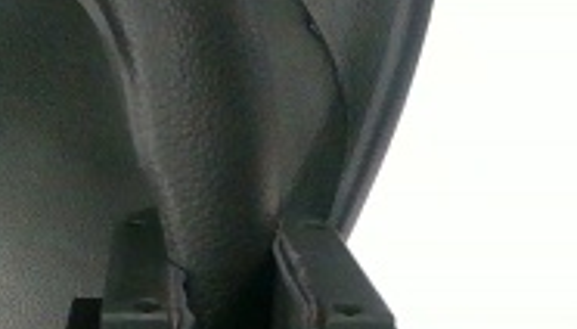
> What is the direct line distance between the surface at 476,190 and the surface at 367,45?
The vector from the surface at 476,190 to the surface at 367,45 has a length of 0.227 m.
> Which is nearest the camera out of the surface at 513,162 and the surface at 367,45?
Measured from the camera, the closer of the surface at 513,162 and the surface at 367,45 is the surface at 367,45.
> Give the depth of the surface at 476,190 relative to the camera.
The estimated depth of the surface at 476,190 from the camera is 0.368 m.
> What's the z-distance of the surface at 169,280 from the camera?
The surface at 169,280 has a depth from the camera of 0.086 m.
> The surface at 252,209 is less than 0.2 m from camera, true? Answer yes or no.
yes
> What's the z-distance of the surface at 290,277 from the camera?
In this image, the depth of the surface at 290,277 is roughly 0.091 m.
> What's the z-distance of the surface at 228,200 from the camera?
Looking through the camera, the surface at 228,200 is about 0.094 m away.
